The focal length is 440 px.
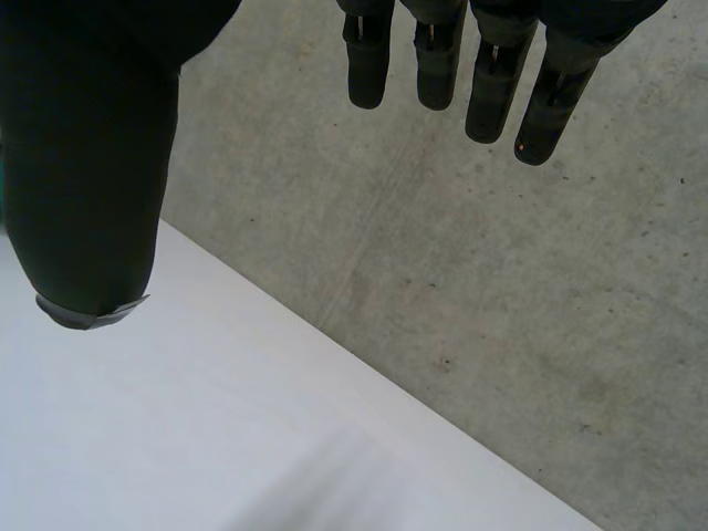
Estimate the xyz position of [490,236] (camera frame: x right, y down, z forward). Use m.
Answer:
(0.205, -0.037, 0.635)

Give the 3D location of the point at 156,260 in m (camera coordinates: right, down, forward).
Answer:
(-0.307, -0.002, 0.690)

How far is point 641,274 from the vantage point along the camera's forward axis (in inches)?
22.10

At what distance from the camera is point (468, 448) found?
2.022 ft

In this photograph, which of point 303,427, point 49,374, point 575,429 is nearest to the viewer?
point 49,374

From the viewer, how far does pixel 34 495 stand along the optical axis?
0.911 ft

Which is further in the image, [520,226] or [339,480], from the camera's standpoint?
[520,226]

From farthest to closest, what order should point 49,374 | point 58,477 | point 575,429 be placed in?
point 575,429, point 49,374, point 58,477

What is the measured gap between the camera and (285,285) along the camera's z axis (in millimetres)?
776

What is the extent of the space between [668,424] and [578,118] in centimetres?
41.5

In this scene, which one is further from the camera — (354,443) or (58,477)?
(354,443)

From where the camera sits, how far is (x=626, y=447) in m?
0.574

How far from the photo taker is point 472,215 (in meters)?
0.644

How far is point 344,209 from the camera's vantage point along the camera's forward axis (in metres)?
0.726

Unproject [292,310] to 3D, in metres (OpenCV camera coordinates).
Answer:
(-0.101, 0.085, 0.771)

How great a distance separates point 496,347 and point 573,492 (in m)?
0.221

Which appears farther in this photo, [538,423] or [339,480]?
[538,423]

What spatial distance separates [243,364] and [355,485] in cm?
19.5

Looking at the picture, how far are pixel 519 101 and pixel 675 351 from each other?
38.8 centimetres

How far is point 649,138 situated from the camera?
0.553 meters

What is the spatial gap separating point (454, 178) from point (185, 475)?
0.514m

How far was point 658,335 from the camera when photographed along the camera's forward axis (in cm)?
55.6

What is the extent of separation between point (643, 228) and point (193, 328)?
592mm
